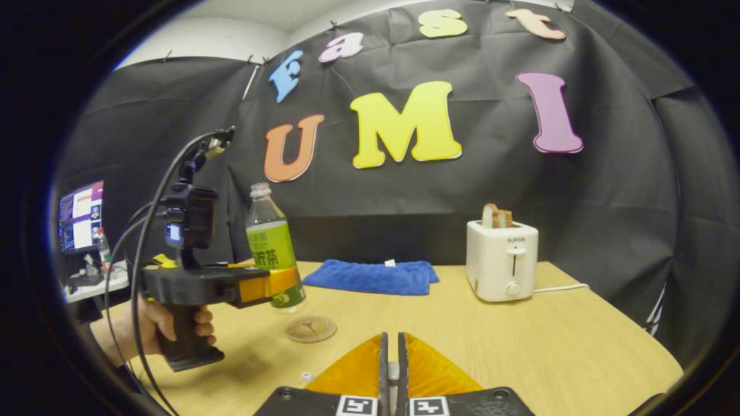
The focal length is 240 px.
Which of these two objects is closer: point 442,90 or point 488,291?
point 488,291

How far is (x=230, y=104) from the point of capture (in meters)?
1.22

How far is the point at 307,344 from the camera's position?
305 mm

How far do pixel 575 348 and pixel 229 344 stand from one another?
21.56 inches

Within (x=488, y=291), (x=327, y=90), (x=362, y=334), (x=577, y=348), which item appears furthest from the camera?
(x=327, y=90)

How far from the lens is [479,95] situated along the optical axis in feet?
2.04

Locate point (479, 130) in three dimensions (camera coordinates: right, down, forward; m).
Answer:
(0.314, -0.278, 0.628)

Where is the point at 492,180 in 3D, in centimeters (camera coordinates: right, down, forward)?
(34.3, -10.2, 61.9)

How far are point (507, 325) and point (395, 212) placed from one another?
1.710 feet

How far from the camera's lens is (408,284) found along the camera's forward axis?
0.55m

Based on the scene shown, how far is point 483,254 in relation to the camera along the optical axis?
42.5cm

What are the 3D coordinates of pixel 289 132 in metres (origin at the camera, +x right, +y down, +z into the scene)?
(-0.374, -0.412, 1.022)

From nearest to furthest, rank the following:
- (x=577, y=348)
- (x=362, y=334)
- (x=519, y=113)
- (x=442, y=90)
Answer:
(x=577, y=348)
(x=362, y=334)
(x=519, y=113)
(x=442, y=90)

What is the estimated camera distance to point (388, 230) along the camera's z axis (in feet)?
2.55

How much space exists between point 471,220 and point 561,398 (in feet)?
1.94

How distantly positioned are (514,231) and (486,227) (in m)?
0.12

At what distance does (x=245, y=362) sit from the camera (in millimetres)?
239

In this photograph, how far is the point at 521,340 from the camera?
0.806ft

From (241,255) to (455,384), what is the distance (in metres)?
1.30

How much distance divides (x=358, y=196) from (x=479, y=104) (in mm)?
527

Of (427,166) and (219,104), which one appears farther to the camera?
(219,104)

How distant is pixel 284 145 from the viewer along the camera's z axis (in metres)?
1.02

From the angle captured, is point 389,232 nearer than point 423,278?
No
